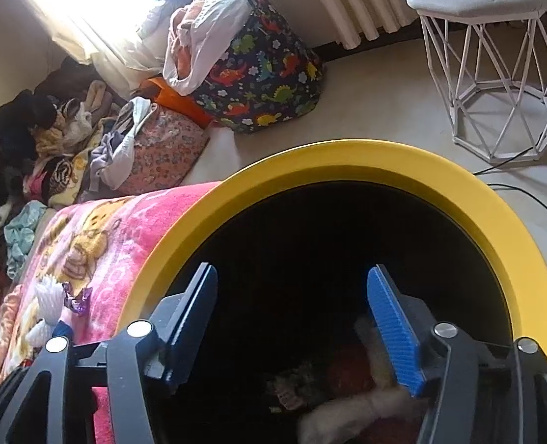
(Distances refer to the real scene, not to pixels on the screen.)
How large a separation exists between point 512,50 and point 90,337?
1.342m

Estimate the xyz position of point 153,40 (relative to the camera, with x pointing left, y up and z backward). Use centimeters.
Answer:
(73.0, 104.1, -143.8)

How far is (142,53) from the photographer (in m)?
1.456

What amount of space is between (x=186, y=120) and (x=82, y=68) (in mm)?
928

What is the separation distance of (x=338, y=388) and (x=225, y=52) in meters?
1.030

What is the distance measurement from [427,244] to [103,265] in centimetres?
40.7

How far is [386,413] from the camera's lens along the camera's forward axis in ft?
0.775

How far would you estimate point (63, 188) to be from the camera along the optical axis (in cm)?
145.1

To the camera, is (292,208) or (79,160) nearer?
(292,208)

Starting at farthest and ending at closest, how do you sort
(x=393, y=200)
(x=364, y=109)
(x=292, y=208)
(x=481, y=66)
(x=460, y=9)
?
(x=364, y=109)
(x=481, y=66)
(x=460, y=9)
(x=292, y=208)
(x=393, y=200)

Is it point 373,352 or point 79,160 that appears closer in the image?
point 373,352

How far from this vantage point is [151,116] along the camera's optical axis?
1.389 metres

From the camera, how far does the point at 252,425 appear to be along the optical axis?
23.8 centimetres

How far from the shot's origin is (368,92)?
1.028 metres

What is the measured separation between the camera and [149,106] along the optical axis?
1.401m

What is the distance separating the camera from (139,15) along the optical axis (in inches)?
53.67

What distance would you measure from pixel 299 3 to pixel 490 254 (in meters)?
1.295

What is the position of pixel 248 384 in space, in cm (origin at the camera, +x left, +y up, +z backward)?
(2.7, -16.6, -27.3)

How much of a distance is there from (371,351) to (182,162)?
1.391m

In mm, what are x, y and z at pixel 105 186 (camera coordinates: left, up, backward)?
(917, 175, -1449)

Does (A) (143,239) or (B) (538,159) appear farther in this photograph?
(B) (538,159)

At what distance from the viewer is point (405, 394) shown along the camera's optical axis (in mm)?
224

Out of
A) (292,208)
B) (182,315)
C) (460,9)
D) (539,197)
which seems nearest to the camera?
(182,315)
